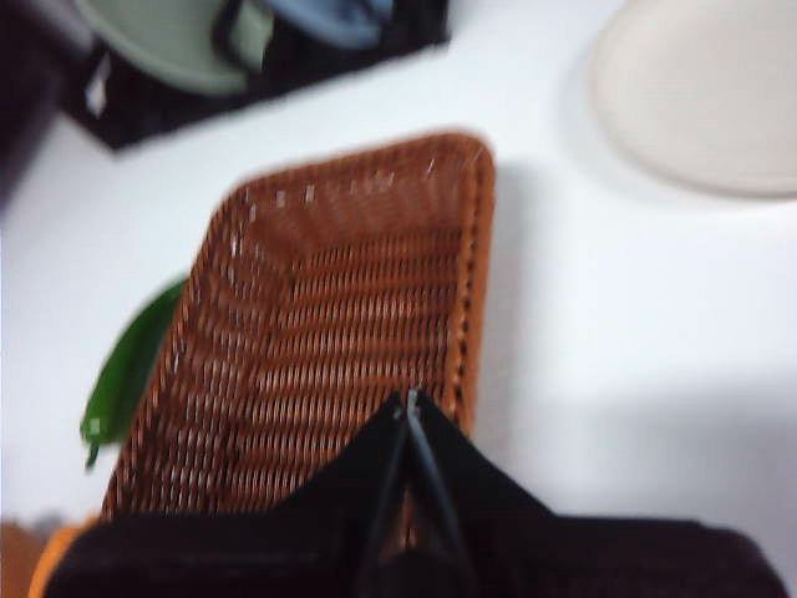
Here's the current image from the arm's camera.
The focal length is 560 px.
Would moving the gripper 9 cm in its pointing direction leave it still before the basket at (328, 328)? (Y/N)
Y
How far is the fingertip position from the pale plate at (697, 94), in centimeters?
Approx. 29.3 cm
Is the basket at (328, 328) leftward or rightward of the gripper?
Left
